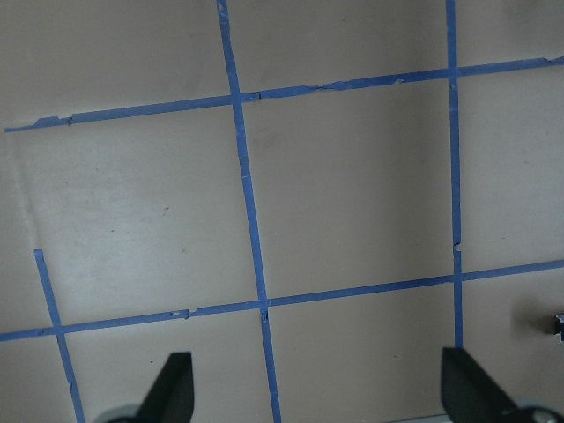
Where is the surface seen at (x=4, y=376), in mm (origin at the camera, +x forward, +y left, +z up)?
(497, 341, -202)

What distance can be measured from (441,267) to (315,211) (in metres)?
0.17

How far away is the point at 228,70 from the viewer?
0.43 m

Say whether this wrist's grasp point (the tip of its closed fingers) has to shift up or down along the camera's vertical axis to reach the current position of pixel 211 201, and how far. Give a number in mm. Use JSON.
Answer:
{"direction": "up", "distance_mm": 69}

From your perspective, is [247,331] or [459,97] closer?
[459,97]

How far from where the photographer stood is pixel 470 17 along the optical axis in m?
0.43

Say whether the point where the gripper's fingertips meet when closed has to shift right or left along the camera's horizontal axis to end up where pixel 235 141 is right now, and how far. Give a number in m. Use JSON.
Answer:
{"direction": "left", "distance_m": 0.065}

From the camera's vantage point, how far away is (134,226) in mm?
465

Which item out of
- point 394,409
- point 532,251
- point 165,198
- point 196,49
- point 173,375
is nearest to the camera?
point 173,375

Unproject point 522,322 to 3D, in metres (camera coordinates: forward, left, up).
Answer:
(0.518, -0.302, -0.141)

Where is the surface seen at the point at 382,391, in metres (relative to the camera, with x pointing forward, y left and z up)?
(0.530, -0.127, -0.233)

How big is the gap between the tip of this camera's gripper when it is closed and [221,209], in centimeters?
32.2

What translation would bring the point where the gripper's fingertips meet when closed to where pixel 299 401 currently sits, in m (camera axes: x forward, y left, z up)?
(0.366, -0.008, -0.186)

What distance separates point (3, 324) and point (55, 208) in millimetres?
161

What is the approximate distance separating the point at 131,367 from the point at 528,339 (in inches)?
19.76

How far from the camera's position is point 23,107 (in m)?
0.43

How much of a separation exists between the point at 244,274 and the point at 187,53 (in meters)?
0.25

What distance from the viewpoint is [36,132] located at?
0.44 metres

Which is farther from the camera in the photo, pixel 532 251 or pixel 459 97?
pixel 532 251

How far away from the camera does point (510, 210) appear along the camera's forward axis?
0.48 metres

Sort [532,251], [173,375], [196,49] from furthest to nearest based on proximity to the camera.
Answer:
[532,251], [196,49], [173,375]

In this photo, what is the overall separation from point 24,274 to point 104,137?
7.39 inches

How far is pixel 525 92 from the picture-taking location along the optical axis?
455 millimetres

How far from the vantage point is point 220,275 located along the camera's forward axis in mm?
483

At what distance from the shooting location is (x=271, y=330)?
1.649 feet

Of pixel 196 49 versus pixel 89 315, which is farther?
pixel 89 315

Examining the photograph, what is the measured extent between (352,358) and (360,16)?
39.9 centimetres
